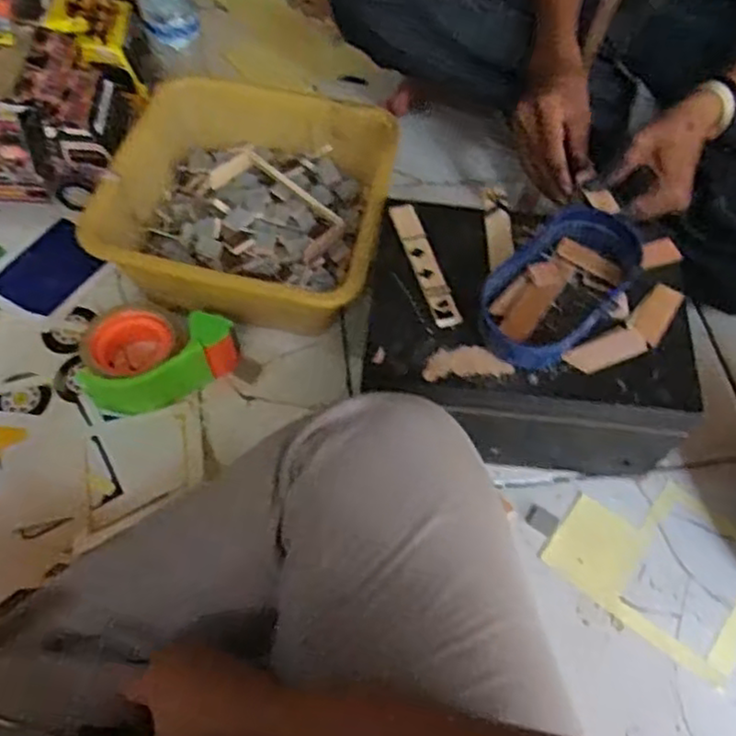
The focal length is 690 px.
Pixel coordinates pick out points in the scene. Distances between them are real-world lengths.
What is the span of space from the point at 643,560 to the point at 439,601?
30.1cm

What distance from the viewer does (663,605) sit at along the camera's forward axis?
60.1 centimetres

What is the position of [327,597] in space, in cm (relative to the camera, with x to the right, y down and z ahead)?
(-2.5, 14.0, 42.5)

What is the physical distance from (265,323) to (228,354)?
0.055 m

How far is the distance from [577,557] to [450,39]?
55.0 centimetres

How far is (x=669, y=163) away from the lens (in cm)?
63.5

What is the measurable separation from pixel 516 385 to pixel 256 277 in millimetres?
284

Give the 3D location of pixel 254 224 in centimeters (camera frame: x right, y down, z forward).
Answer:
(-11.7, -14.7, 70.4)

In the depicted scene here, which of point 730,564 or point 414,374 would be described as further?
point 730,564

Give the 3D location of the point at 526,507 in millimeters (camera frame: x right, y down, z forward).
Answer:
(149, 131, 647)

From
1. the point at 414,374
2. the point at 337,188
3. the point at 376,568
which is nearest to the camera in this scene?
the point at 376,568

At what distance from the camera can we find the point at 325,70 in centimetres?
96.0

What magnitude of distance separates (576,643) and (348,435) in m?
0.302

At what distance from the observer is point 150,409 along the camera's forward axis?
0.679m

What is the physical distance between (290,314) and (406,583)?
14.67 inches

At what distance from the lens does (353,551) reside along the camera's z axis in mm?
427

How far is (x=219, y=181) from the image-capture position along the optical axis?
0.731m

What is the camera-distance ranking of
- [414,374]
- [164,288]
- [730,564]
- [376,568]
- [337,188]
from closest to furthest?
[376,568] → [414,374] → [730,564] → [164,288] → [337,188]

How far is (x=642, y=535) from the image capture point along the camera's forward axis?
0.638m

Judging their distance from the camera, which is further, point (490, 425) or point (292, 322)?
point (292, 322)

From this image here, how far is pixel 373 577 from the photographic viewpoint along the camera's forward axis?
1.383ft

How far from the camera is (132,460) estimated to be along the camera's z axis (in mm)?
652

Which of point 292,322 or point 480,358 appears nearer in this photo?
point 480,358
